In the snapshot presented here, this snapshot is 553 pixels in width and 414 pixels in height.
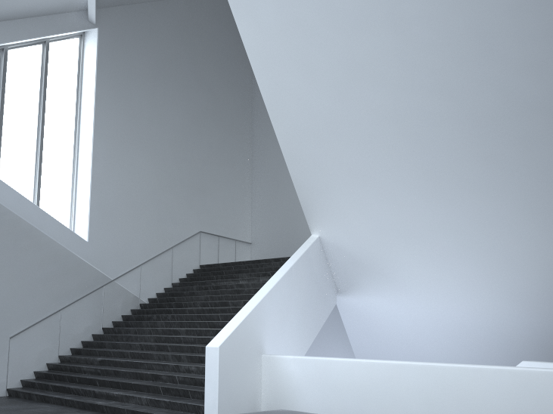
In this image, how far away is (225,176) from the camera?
2344 cm

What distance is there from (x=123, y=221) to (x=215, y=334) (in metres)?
5.56

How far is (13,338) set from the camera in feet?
48.1

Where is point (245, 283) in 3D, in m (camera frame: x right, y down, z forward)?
(-0.81, 2.00, 17.40)

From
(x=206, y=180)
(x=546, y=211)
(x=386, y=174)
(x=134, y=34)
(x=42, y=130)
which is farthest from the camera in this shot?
(x=206, y=180)

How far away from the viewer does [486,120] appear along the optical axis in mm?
10177

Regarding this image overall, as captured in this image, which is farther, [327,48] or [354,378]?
[327,48]

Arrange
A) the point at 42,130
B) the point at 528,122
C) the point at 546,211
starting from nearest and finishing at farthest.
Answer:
the point at 528,122 → the point at 546,211 → the point at 42,130

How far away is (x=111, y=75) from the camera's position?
18440 mm

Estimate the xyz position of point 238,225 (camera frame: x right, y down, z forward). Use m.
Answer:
(-1.36, 0.67, 24.00)

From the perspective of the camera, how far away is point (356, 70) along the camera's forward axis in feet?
36.3

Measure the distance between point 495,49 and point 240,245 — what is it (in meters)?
15.8

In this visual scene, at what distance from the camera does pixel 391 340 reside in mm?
17326

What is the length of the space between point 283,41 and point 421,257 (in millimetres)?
5271

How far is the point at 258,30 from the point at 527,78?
4677 mm

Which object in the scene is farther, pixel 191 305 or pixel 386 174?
pixel 191 305

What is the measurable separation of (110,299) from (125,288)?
686 mm

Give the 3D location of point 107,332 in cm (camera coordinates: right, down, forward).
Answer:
(-440, 325, 1715)

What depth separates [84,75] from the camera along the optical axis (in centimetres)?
1808

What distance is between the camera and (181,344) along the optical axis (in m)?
14.5

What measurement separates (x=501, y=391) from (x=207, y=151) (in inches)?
606

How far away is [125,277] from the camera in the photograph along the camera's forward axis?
718 inches

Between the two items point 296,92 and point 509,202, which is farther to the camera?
point 296,92
